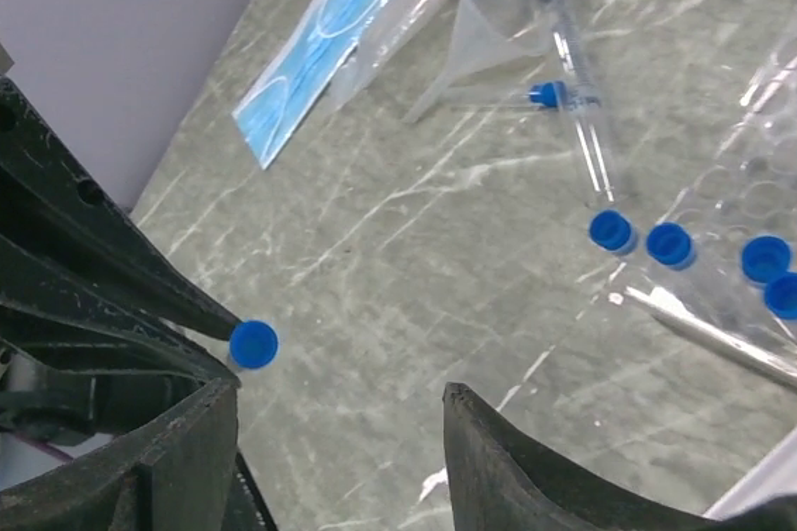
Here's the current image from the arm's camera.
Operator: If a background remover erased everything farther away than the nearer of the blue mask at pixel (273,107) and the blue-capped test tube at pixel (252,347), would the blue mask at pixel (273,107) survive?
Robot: No.
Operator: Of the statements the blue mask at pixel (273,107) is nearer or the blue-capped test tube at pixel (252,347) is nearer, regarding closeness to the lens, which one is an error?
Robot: The blue mask is nearer.
